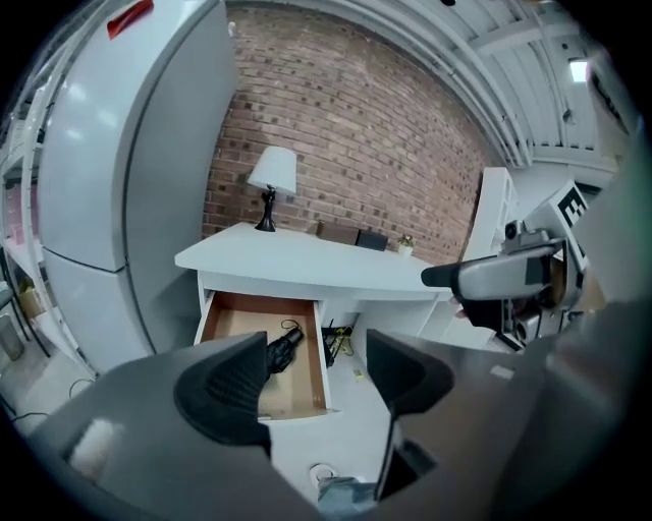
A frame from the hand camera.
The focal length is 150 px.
In this image, the depth of the umbrella located at column 282, row 348 is roughly 33.5 cm.
Out of the surface at column 458, row 228 and the pulled-out drawer located at column 235, row 324, closest to the camera is the pulled-out drawer located at column 235, row 324.
Comparing the surface at column 300, row 328 with the surface at column 373, row 392, the nearer to the camera is the surface at column 300, row 328.
Measured in 3D, the distance from the umbrella located at column 282, row 348 to the pulled-out drawer located at column 235, row 324 is 16.3 cm.
The surface at column 351, row 354 has a depth from the camera of 98.1 cm.
From the look of it, the surface at column 376, row 241 is 84.5 cm from the camera.
The surface at column 300, row 328 and the surface at column 373, row 392 are 71.8 cm apart.
